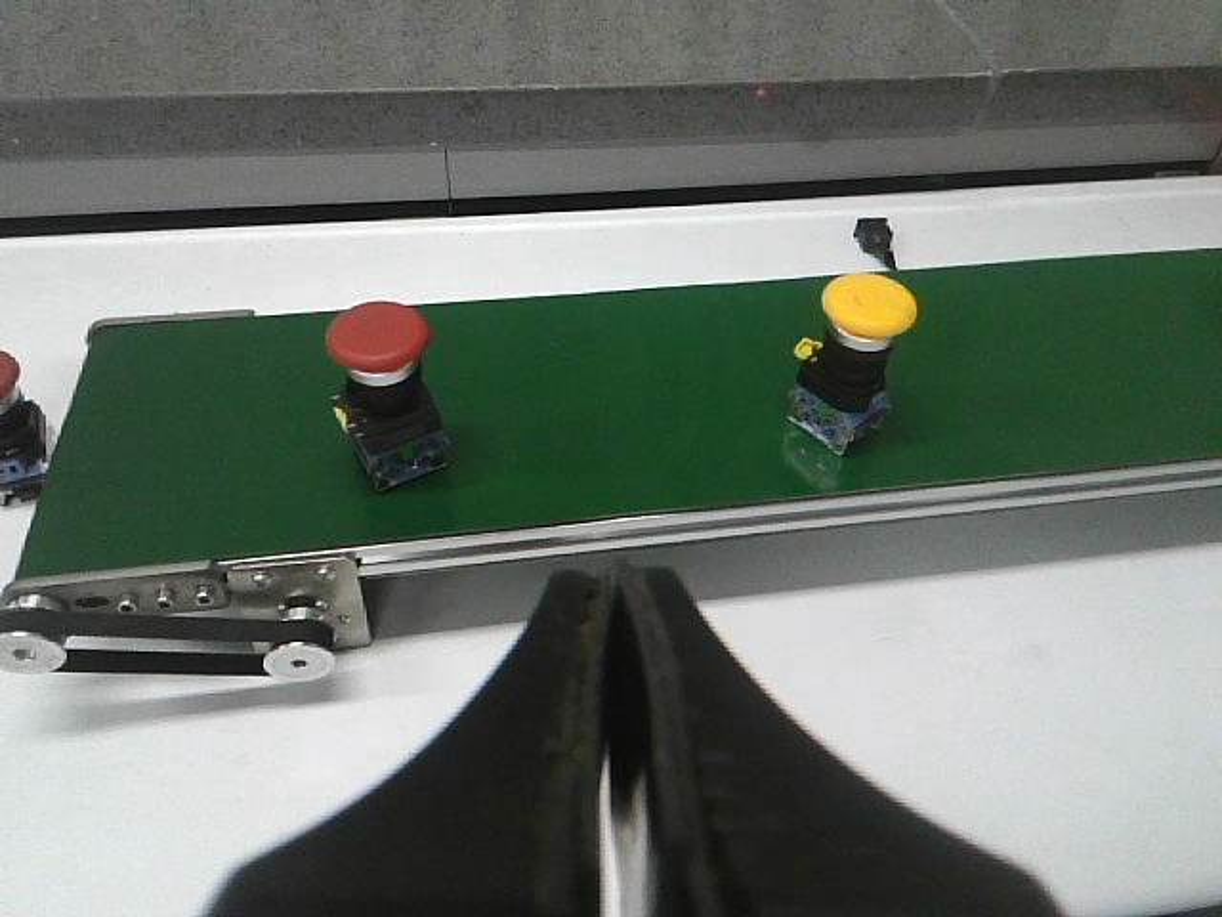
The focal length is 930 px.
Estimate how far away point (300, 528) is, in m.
0.381
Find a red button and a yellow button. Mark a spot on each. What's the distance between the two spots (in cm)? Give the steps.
Red button: at (375, 335), depth: about 36.3 cm
Yellow button: at (863, 304), depth: about 37.8 cm
Gap across the image: about 19.4 cm
Depth gap = 37.8 - 36.3 = 1.5 cm
Straight-line distance = sqrt(gap across the image^2 + depth gap^2) = sqrt(19.4^2 + 1.5^2) = 19.5 cm
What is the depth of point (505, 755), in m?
0.074
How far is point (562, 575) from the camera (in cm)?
11.4
